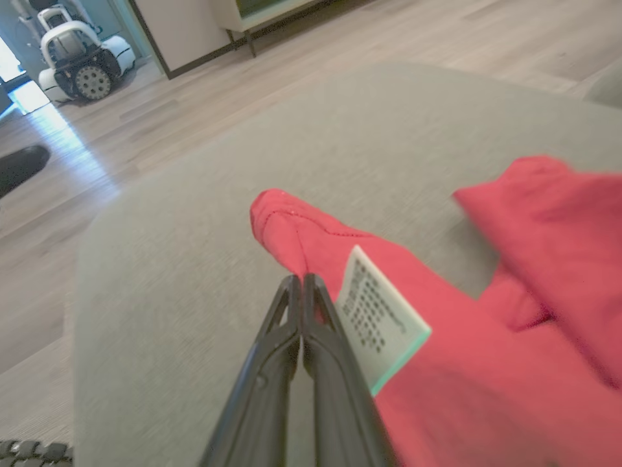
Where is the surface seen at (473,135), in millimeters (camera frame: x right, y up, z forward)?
(128, 76, 261)

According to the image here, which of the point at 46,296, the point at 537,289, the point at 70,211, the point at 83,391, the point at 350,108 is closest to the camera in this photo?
the point at 537,289

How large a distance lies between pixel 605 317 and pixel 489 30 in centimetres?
161.6

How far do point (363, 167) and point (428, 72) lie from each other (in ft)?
0.661

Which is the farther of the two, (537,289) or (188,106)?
(188,106)

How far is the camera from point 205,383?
0.563ft

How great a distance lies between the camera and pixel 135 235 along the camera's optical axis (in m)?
0.302

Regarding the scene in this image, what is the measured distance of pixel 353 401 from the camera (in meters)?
0.058

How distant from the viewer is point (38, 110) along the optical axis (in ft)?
8.236

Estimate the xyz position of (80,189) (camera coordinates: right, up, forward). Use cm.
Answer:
(-95.1, 18.2, 128.3)

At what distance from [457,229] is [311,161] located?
0.146 metres

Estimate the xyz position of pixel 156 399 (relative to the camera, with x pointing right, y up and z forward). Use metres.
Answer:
(-0.092, -0.098, 0.177)

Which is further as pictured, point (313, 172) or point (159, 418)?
point (313, 172)

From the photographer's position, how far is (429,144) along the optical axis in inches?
10.47

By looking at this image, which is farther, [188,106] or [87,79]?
[87,79]

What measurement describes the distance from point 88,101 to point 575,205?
275.2 cm

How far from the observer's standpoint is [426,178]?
9.25 inches

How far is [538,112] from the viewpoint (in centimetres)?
27.2

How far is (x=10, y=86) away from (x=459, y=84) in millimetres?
3938

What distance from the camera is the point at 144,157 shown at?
133.7 centimetres

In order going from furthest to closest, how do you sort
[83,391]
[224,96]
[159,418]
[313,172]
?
1. [224,96]
2. [313,172]
3. [83,391]
4. [159,418]

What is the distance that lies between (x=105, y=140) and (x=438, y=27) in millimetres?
1682

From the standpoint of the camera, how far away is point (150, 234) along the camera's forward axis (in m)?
0.292
